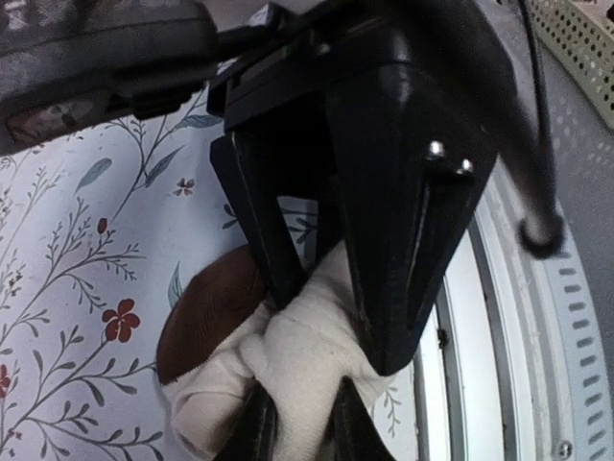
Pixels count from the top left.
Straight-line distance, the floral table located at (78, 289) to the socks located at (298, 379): 10.7 cm.
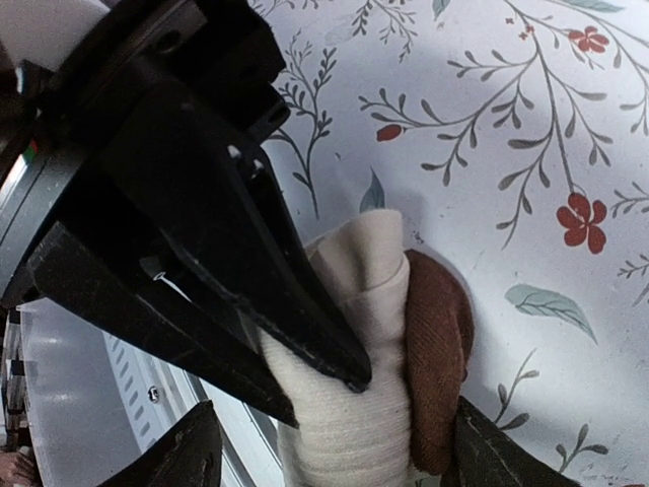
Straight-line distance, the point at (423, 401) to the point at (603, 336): 5.7 cm.
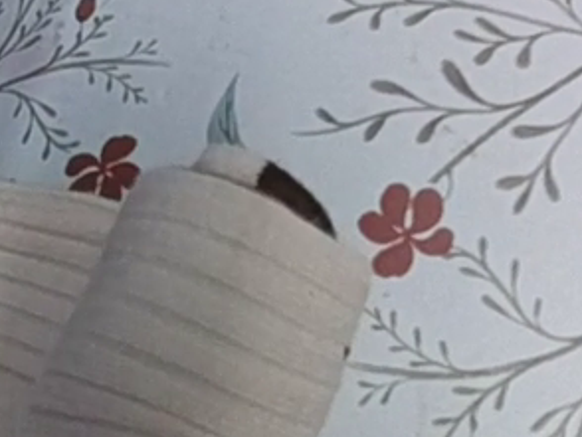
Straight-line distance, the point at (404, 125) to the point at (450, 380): 5.1 cm.
